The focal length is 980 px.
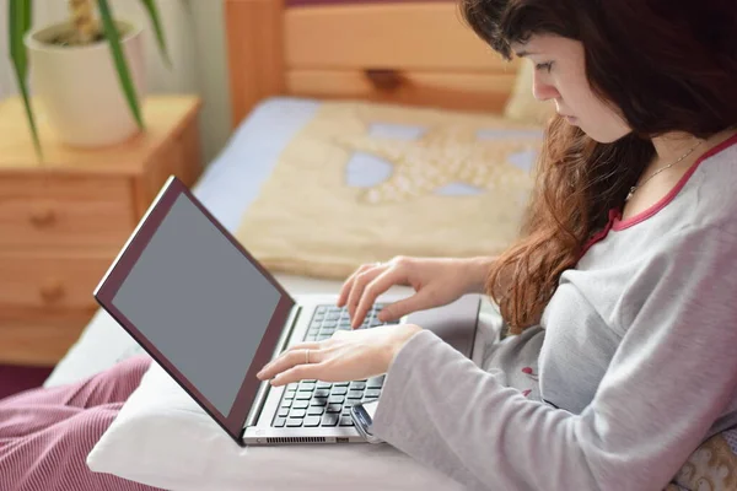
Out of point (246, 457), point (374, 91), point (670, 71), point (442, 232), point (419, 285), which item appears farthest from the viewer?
point (374, 91)

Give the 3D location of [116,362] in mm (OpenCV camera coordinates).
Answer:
(-385, 179, 1496)

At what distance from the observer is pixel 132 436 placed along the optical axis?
1018mm

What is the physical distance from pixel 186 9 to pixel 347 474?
71.5 inches

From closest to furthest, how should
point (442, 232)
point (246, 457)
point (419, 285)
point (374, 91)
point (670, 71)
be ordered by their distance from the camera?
point (670, 71) → point (246, 457) → point (419, 285) → point (442, 232) → point (374, 91)

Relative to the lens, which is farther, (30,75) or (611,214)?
(30,75)

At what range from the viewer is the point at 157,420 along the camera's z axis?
1.02 m

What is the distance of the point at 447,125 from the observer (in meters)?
2.16

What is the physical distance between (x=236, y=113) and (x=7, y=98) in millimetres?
575

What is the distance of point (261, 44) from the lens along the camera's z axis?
240 cm

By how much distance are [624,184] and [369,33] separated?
1382mm

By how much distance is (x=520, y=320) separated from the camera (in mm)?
1142

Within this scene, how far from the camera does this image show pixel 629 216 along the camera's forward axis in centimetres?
102

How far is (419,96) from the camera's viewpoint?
2.38m

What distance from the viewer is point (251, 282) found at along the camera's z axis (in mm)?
1238

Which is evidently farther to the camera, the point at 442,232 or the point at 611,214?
the point at 442,232

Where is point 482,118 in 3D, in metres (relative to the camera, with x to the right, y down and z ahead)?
(0.25, -0.28, 2.20)

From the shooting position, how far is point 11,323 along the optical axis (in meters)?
2.23

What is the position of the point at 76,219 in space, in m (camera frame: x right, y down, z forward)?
(-0.62, -0.06, 2.08)

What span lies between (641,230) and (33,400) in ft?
2.76

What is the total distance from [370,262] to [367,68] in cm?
88

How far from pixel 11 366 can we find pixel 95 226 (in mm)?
439

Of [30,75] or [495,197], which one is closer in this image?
[495,197]
